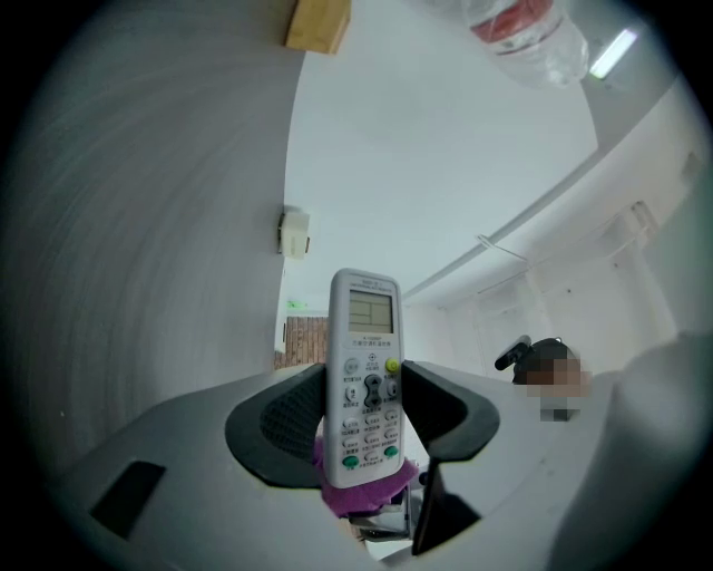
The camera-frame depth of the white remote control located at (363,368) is 8.4 centimeters.
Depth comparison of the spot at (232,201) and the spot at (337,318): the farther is the spot at (232,201).
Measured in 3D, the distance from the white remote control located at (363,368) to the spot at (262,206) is 45.6 centimeters.
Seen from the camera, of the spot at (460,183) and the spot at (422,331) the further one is the spot at (422,331).
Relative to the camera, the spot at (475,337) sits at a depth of 205.4 centimeters.
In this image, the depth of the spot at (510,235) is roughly 95.1 centimeters.
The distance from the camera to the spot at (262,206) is 37.6 centimeters.
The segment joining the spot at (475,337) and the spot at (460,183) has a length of 220.9 centimeters.
